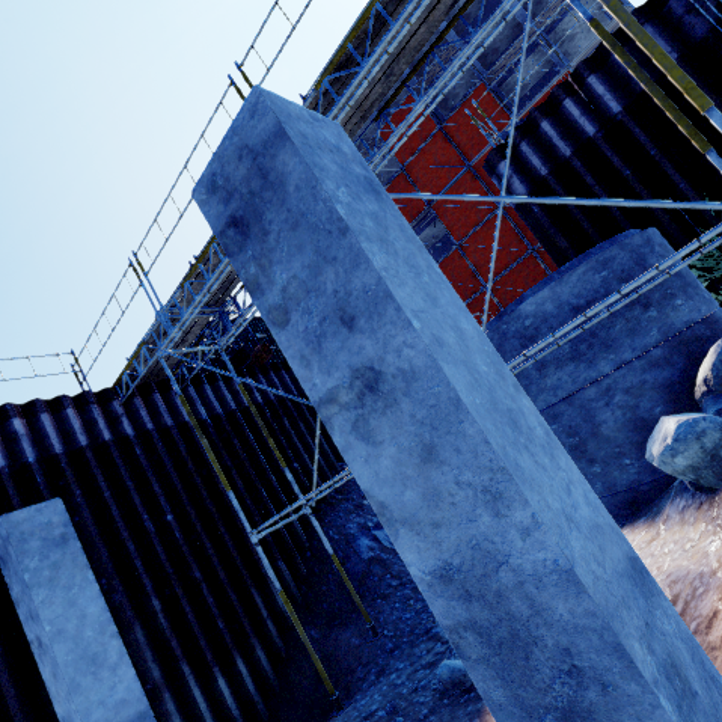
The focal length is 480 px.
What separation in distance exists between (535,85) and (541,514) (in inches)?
1821

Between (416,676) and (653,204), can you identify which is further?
(416,676)

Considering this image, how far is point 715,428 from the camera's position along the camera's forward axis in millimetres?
4283

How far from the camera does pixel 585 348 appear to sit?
277 inches

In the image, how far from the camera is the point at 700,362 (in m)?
6.73

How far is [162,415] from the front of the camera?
10986 mm

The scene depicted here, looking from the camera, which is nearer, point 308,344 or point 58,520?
point 308,344

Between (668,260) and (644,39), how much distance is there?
74.2 inches

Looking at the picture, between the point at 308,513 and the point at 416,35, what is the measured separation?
8.05m

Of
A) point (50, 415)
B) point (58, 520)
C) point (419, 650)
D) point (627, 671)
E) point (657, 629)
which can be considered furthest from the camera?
point (50, 415)

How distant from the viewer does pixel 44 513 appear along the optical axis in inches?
195

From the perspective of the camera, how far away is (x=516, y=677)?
1721 mm

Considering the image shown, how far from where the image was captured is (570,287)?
7151 mm

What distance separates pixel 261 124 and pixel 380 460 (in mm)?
1507

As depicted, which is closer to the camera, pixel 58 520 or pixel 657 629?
pixel 657 629

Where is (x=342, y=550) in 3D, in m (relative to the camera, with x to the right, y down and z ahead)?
(-0.46, 4.63, 11.40)

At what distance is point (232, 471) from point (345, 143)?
10.2m

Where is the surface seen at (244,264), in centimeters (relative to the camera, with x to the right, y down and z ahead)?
(-55, -44, 226)

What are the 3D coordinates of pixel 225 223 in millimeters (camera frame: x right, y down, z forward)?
(-650, -644, 2299)

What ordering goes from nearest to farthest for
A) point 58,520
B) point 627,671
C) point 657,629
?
point 627,671
point 657,629
point 58,520

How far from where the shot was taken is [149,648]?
26.3 ft

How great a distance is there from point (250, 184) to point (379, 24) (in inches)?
217

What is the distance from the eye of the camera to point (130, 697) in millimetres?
4505
